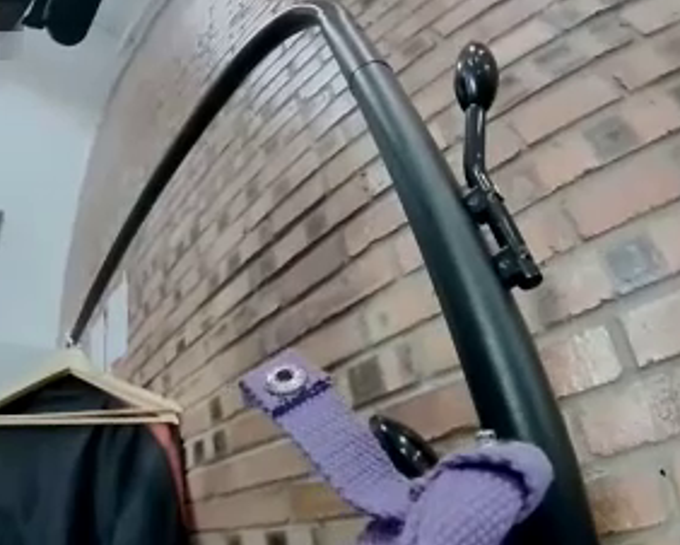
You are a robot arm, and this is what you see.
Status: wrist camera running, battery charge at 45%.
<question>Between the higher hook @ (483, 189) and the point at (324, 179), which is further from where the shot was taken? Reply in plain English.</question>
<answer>That would be the point at (324, 179).</answer>
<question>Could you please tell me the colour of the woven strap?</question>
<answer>Purple</answer>
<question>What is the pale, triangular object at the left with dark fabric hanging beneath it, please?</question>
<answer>A clothes hanger</answer>
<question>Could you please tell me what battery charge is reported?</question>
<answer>45%</answer>
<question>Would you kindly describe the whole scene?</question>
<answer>A black metal rack with a curved top stands in front of a brick wall, seen at a tilt. A purple woven strap hangs near a hook on the rack, and a dark garment hangs from a light-coloured hanger on the left.</answer>
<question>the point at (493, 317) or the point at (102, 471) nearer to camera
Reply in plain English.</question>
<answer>The point at (493, 317) is closer to the camera.</answer>
